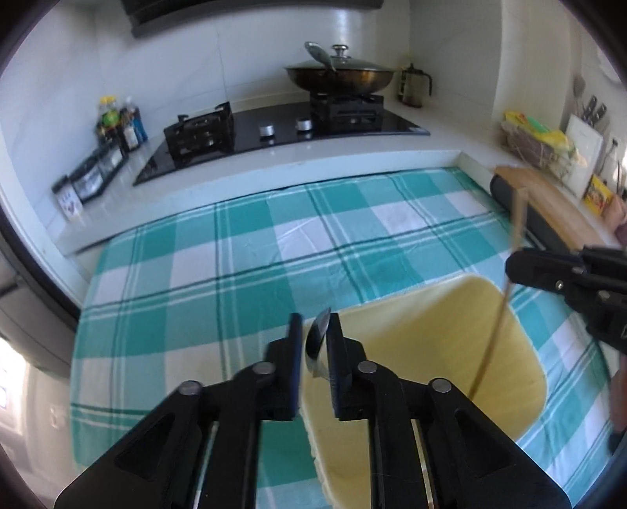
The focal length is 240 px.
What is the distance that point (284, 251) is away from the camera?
0.350 metres

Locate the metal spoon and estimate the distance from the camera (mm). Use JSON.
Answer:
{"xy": [316, 345], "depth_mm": 107}

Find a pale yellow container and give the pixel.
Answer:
(430, 341)

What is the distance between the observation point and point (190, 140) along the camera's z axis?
0.520 metres

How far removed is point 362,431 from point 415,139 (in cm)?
59.3

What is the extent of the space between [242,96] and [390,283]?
2.855 ft

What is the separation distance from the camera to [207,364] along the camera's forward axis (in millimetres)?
239

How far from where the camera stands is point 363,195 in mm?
430

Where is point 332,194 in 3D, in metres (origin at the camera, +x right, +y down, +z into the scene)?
(0.039, -0.117, 0.431)

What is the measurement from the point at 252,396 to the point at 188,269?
319 millimetres

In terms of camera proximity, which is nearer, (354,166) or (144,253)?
(144,253)

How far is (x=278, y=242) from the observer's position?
0.362m

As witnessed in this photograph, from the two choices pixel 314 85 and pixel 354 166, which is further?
pixel 314 85

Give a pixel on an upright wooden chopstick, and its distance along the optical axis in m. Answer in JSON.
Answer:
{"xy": [500, 318], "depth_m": 0.137}

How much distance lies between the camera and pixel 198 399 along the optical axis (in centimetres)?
6.1

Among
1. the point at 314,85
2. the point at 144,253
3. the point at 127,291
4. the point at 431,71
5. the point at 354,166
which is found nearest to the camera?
the point at 127,291

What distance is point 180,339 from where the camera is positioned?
0.849 feet

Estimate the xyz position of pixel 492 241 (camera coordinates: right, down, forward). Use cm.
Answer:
(32.6, -3.1, 34.6)

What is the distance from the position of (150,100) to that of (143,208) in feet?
2.029

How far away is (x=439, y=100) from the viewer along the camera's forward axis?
693mm
